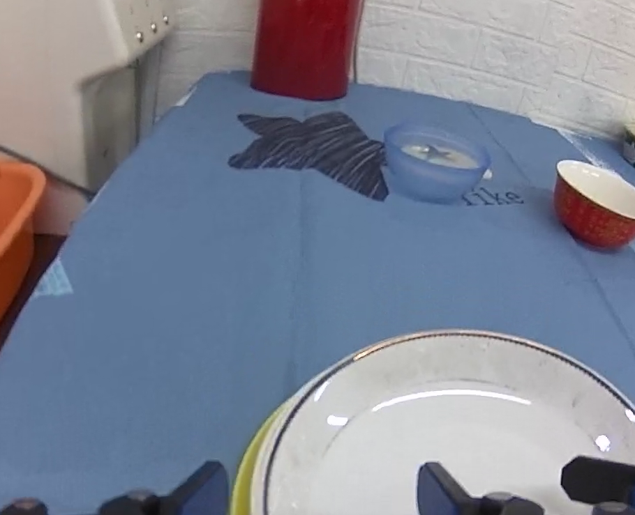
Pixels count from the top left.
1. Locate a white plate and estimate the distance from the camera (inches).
(x=465, y=441), 8.7 inches
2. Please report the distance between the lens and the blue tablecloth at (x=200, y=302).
12.4 inches
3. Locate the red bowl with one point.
(x=601, y=208)
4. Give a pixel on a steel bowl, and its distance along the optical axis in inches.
not visible
